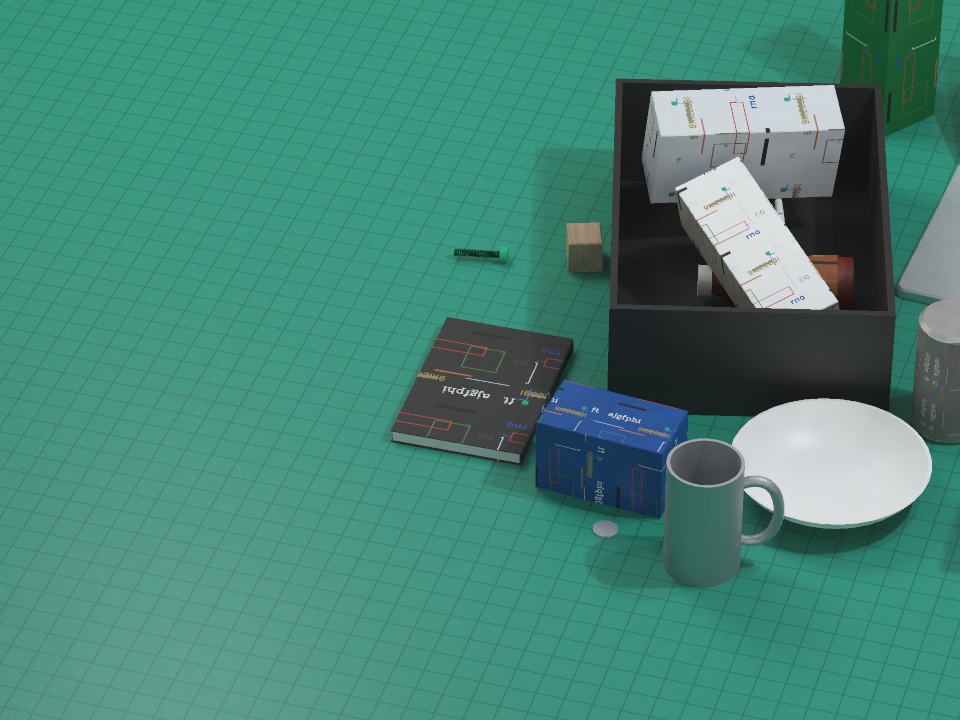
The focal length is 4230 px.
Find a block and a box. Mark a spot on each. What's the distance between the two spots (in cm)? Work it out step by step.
Block: pixel (584, 247), depth ≈ 407.6 cm
Box: pixel (747, 129), depth ≈ 402.5 cm
Gap across the image ≈ 19.0 cm
Depth gap = 407.6 − 402.5 = 5.1 cm
Distance = √(gap across the image² + depth gap²) = √(19.0² + 5.1²) = 19.7 cm
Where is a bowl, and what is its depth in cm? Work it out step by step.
Position in the image: (834, 461)
Opposite edges: (745, 463), (931, 463)
Size in the image = 931 − 745 = 186 px
Physical size ≈ 16.8 cm
Depth = focal length × physical size ÷ size in the image = 4230 × 16.8 ÷ 186 = 382.1 cm
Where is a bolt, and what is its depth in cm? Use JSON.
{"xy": [485, 253], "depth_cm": 410.3}
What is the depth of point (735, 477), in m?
3.662
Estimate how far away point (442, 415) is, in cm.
389.3
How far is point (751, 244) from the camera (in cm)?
395.0
